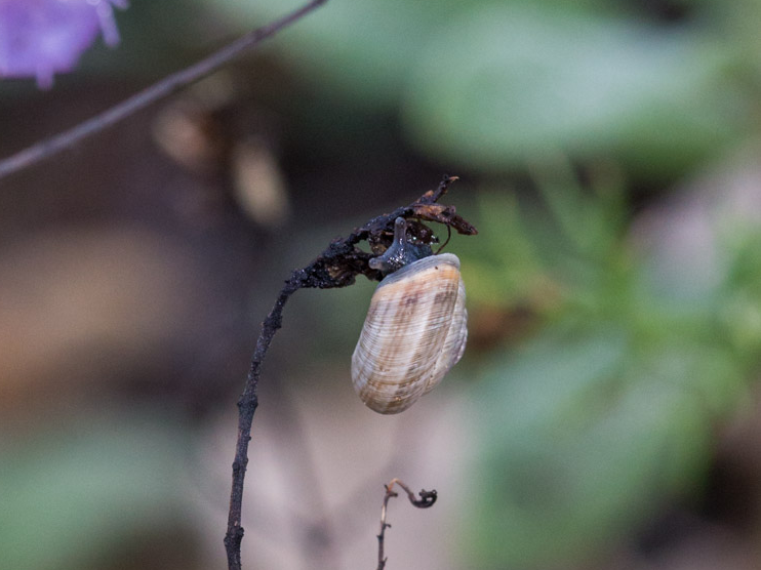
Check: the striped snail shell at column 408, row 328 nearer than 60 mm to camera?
nope

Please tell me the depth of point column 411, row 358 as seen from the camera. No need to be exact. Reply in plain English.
The camera sees point column 411, row 358 at a depth of 14 cm.

